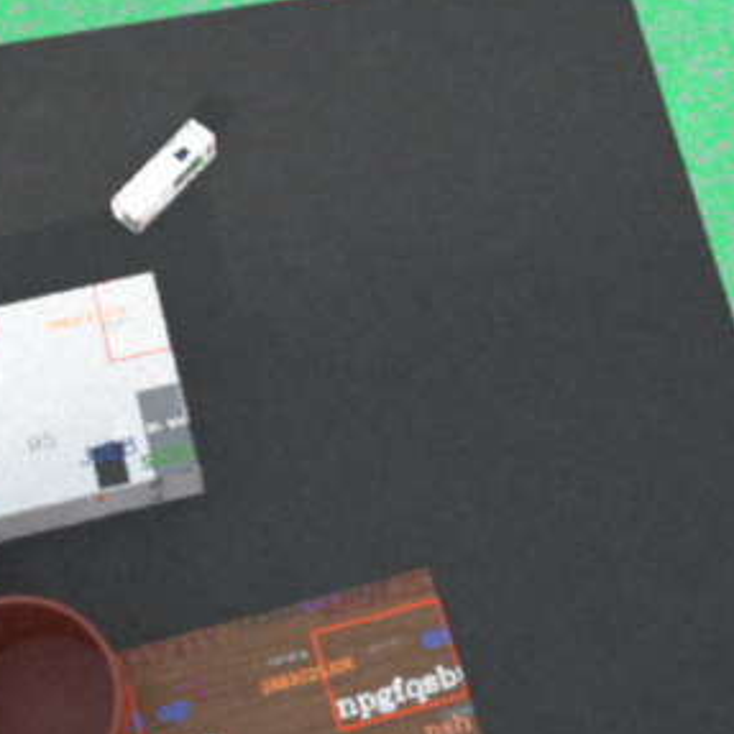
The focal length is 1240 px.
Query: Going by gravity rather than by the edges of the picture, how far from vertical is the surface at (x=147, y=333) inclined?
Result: ~90 degrees
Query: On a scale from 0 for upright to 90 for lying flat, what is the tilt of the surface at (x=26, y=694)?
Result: ~90 degrees
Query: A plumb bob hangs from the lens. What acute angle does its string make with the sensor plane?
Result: ~69 degrees
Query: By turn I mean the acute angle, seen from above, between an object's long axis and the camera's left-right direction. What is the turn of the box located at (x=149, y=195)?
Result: ~51 degrees
